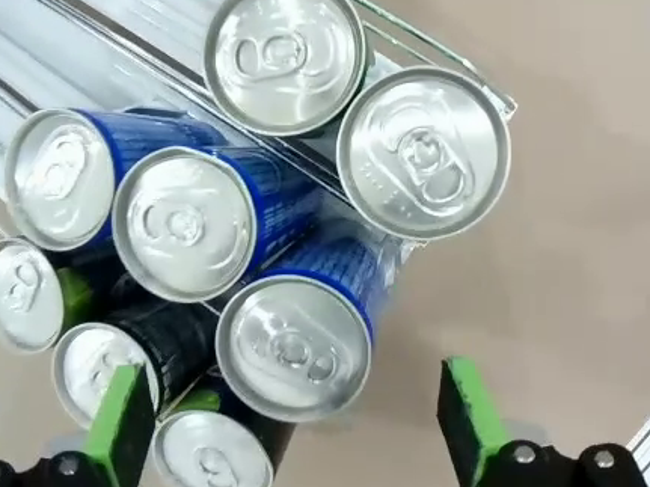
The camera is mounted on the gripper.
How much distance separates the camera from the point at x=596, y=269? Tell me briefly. The distance from the camera to the point at x=596, y=269 is 29.2 cm.
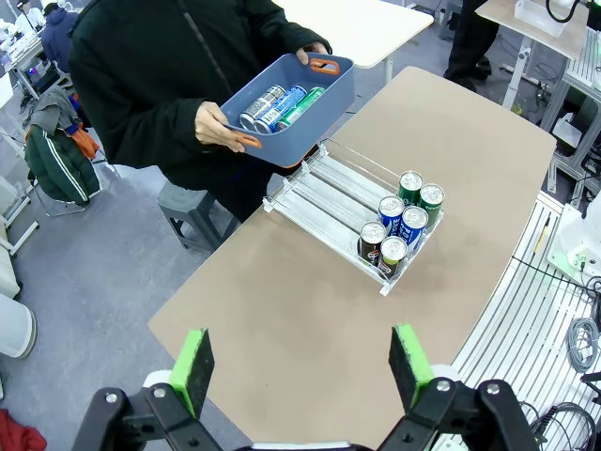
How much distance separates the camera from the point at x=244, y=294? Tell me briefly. The distance from the camera to the point at x=244, y=294 is 76.1 cm.
